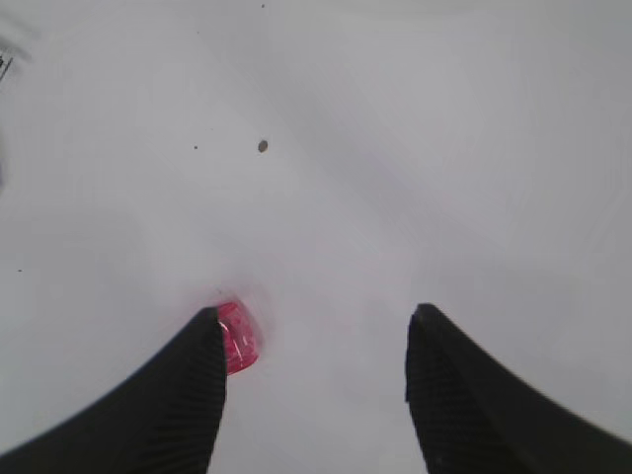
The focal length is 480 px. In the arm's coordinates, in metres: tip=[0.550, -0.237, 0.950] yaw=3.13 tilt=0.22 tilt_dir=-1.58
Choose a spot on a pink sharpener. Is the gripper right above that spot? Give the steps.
Pink sharpener: at (238, 339)
Where the gripper would land: (308, 203)
Error right in the picture: about -0.040 m
Error up in the picture: about -0.074 m
Picture right, in the arm's axes = (cos(yaw), sin(yaw)) = (cos(3.13), sin(3.13)) = (-1.000, 0.012)
Picture up, in the arm's axes = (-sin(yaw), cos(yaw)) = (-0.012, -1.000)
Move = error right * picture right + error up * picture up = -0.040 * (-1.000, 0.012) + (-0.074) * (-0.012, -1.000) = (0.041, 0.074) m
Goal = tip + move = (0.550, -0.237) + (0.041, 0.074) = (0.591, -0.163) m
Distance to move = sqrt(0.041^2 + 0.074^2) = 0.085 m
Lined up (within 0.02 m)? 0.085 >= 0.02, so no
